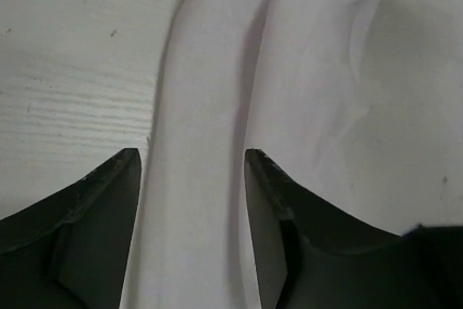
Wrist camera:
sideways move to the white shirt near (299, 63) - Right by 8 cm.
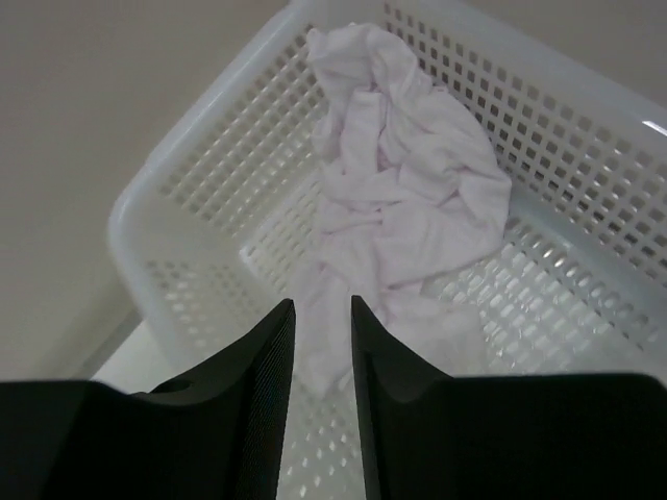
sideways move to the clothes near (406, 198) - Right by 6 cm.
